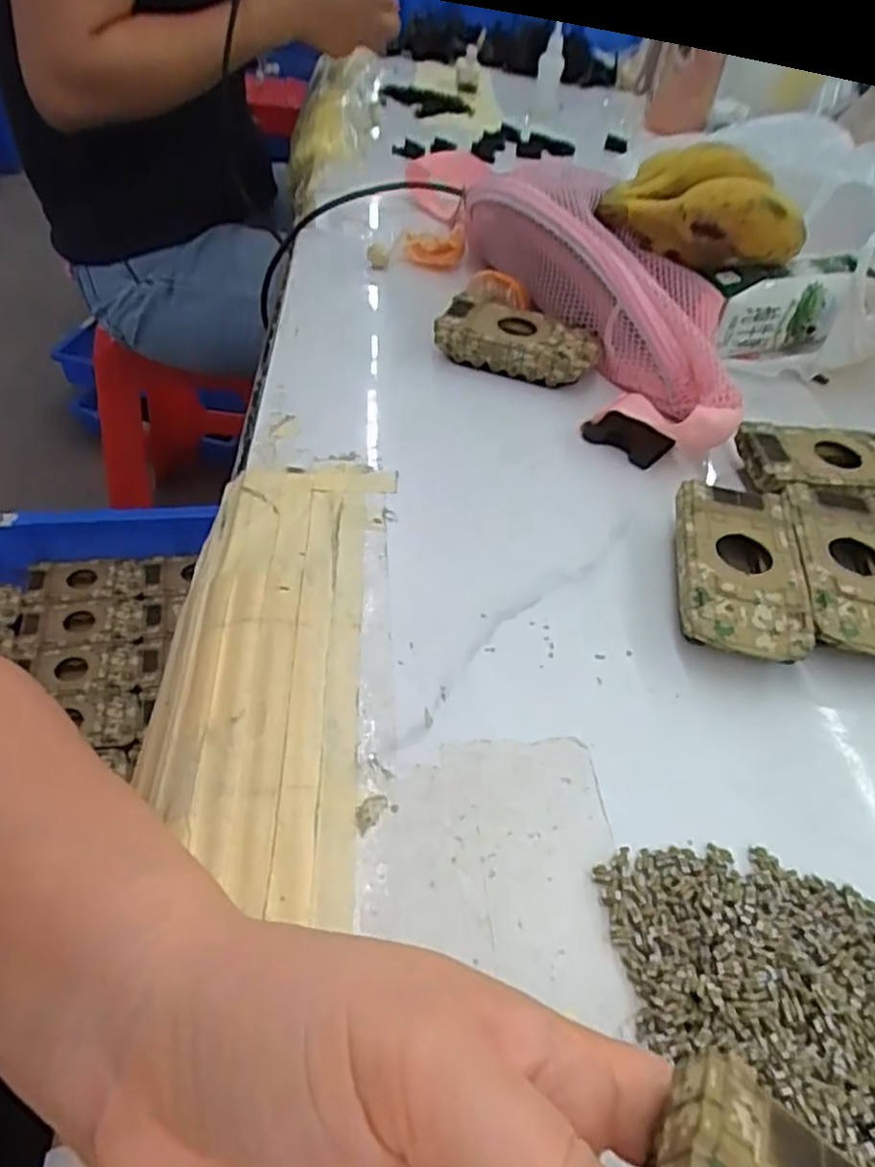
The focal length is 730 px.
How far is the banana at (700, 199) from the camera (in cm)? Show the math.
Edges: (617, 183), (795, 256)
Actual size: about 11.9 cm
Size in the image = sqrt((795 - 617)^2 + (256 - 183)^2) = 192 px
Distance from the camera = focal length * actual size / size in the image = 730 * 11.9 / 192 = 45.2 cm
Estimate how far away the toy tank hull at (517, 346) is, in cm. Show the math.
Edges: (434, 322), (597, 364)
Actual size: about 10.4 cm
Size in the image = sqrt((597 - 434)^2 + (364 - 322)^2) = 168 px
Distance from the camera = focal length * actual size / size in the image = 730 * 10.4 / 168 = 45.2 cm
